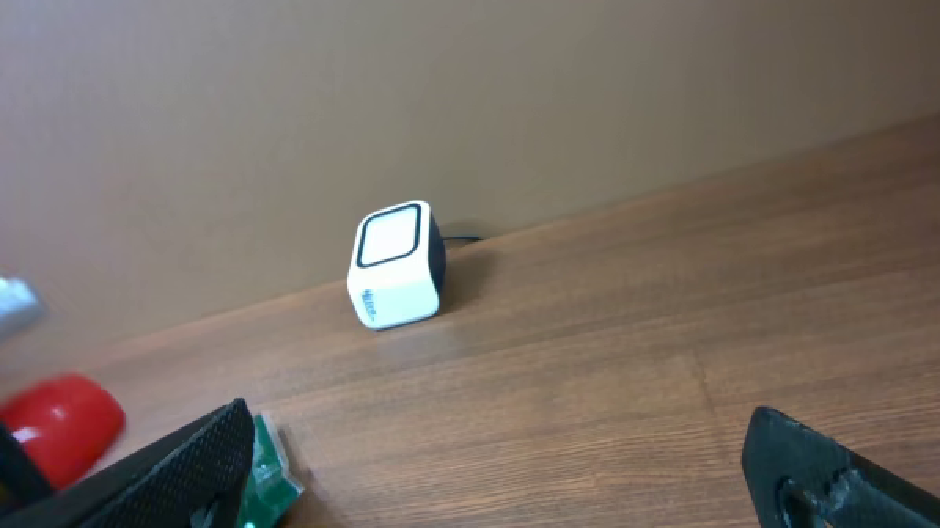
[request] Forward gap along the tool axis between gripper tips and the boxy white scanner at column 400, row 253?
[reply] 39 centimetres
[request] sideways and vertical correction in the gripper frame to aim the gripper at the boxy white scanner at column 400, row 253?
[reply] left by 10 centimetres / down by 15 centimetres
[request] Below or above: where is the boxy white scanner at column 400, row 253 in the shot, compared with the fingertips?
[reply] above
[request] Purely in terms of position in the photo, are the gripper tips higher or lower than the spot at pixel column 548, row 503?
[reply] higher
